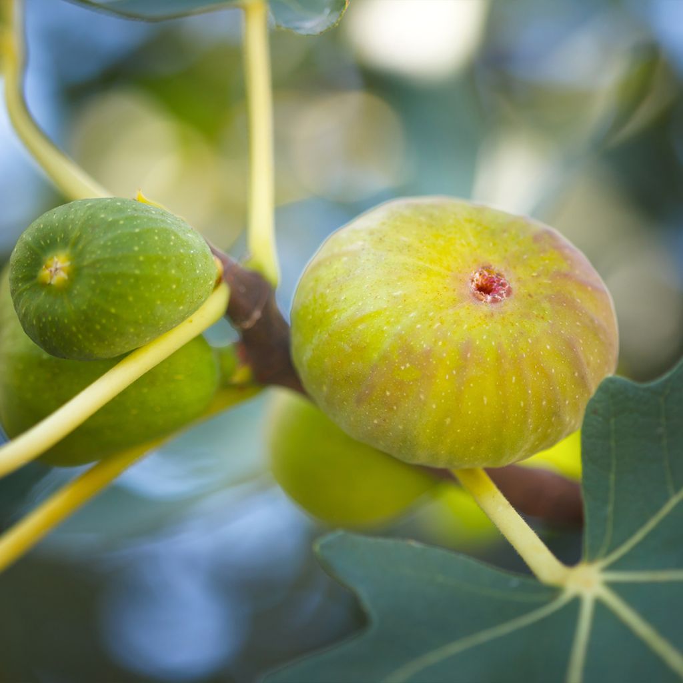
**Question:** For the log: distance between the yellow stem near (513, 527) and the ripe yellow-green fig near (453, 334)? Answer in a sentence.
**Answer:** Taking depth into account, the yellow stem near (513, 527) and the ripe yellow-green fig near (453, 334) are 0.030 metres apart.

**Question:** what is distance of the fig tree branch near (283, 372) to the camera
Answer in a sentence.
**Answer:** Along the camera's viewing axis, the fig tree branch near (283, 372) is 0.216 metres out.

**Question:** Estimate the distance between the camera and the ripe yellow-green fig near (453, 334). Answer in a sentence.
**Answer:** The ripe yellow-green fig near (453, 334) is at a depth of 0.184 metres.

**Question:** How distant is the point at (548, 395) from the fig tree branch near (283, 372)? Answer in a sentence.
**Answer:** The estimated distance from the point at (548, 395) to the fig tree branch near (283, 372) is 0.051 metres.

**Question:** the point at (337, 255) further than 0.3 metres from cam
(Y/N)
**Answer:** N

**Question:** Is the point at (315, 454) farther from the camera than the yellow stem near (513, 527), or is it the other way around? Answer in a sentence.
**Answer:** Comparing the point at (315, 454) with the yellow stem near (513, 527), the object at greater depth is the point at (315, 454).

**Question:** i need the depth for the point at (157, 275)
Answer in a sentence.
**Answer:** The range from the camera to the point at (157, 275) is 0.181 metres.

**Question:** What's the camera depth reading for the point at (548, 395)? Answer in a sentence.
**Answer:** Relative to the camera, the point at (548, 395) sits at a depth of 0.186 metres.

